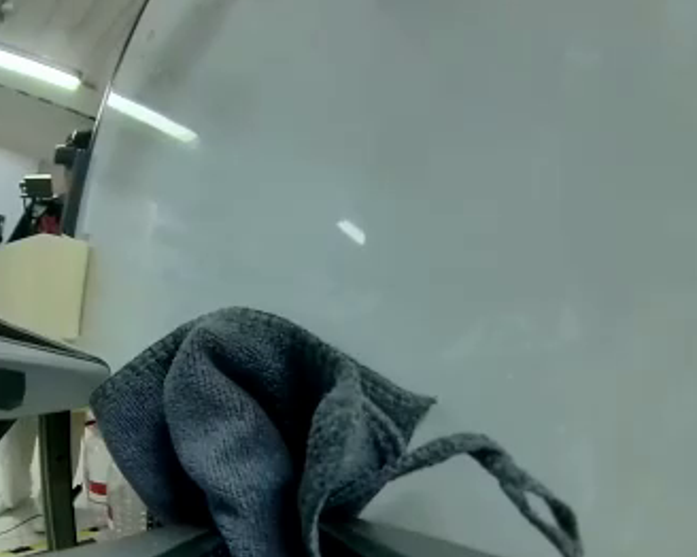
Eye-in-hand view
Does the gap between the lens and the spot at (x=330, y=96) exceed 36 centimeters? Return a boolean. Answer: false
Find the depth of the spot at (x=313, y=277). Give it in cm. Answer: It's 16.5 centimeters away.
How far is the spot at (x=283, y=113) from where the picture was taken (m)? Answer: Approximately 0.184 meters.
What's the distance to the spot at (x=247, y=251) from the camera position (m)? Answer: That's 0.186 meters.
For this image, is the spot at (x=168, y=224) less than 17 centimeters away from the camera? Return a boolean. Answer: false
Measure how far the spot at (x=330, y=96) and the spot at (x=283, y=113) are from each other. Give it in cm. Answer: The distance is about 3.1 centimeters.
